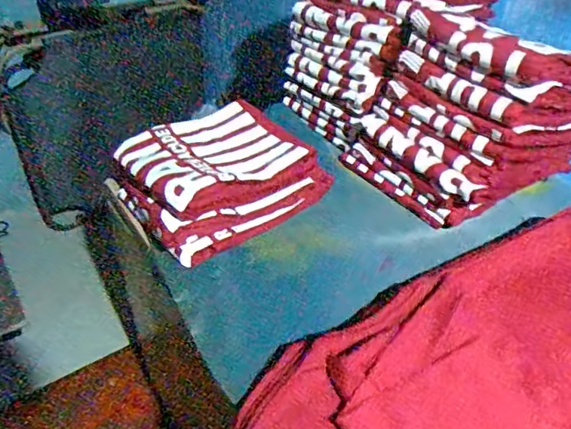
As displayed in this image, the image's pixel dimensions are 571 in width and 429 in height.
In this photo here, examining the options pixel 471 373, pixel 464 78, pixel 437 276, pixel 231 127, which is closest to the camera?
pixel 471 373

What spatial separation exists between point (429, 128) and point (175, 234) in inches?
15.06

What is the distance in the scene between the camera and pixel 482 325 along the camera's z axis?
21.59 inches

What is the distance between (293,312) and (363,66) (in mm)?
392

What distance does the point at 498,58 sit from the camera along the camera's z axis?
0.62m

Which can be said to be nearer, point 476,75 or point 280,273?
point 476,75

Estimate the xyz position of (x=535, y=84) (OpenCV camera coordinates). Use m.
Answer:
(0.292, -0.152, 0.599)

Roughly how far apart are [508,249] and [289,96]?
49.4cm

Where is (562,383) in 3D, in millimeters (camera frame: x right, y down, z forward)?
(276, 168, 511)

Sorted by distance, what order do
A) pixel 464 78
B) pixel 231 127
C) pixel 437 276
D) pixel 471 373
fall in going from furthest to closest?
1. pixel 231 127
2. pixel 464 78
3. pixel 437 276
4. pixel 471 373

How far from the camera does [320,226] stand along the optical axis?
725 mm

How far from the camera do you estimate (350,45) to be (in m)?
0.80

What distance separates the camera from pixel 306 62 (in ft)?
2.90

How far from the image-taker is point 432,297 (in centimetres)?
56.9

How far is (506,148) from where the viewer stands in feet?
2.19

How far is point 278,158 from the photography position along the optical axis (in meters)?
0.71

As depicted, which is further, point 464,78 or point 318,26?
point 318,26

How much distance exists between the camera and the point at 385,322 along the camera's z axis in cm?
54.3

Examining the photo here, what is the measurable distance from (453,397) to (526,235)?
10.07 inches

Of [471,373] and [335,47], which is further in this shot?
[335,47]

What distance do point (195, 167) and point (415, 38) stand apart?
362 millimetres

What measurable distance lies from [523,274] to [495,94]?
22.2 cm

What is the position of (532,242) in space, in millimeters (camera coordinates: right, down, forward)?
(306, 34, 635)
